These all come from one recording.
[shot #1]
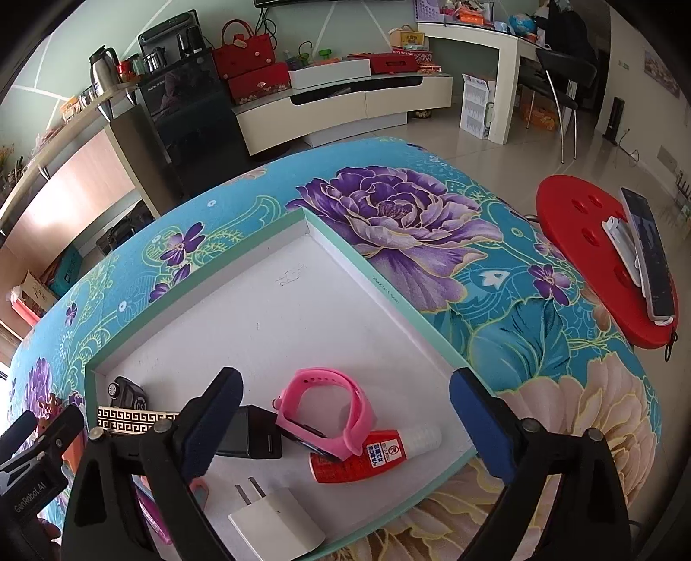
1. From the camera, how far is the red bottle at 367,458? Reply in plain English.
I'd estimate 12.4 centimetres.
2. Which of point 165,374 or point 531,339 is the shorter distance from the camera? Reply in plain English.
The nearer one is point 531,339.
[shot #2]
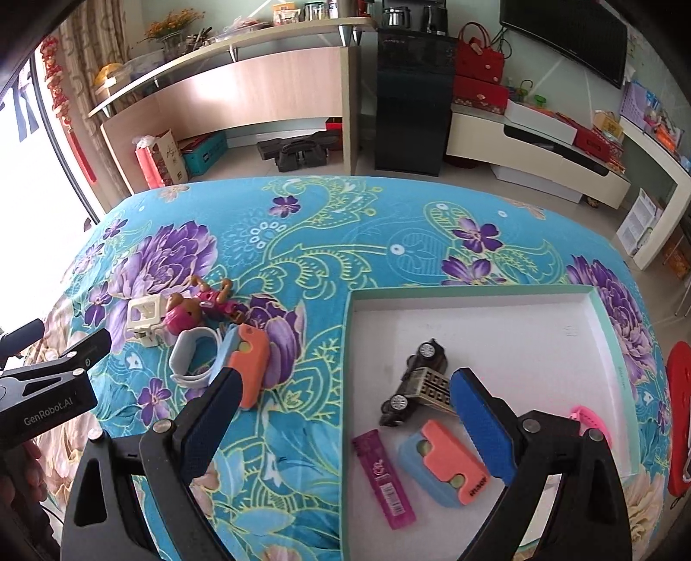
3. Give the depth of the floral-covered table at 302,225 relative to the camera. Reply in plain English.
I'd say 30.7 centimetres.
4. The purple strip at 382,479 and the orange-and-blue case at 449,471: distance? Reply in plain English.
approx 4.7 centimetres
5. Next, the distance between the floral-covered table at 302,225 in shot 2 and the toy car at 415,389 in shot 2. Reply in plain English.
About 23.0 centimetres apart.
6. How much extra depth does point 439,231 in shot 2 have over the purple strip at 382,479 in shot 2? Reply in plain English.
Around 14.4 centimetres, I think.
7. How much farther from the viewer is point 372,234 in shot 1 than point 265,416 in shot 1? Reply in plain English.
Depth difference is 10.7 centimetres.
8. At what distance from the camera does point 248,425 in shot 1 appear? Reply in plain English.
Roughly 12.1 centimetres.
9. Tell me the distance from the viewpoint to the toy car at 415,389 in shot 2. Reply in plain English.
The camera is 15.6 centimetres from the toy car at 415,389 in shot 2.
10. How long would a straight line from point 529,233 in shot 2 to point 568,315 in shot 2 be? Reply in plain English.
Looks like 12.8 centimetres.
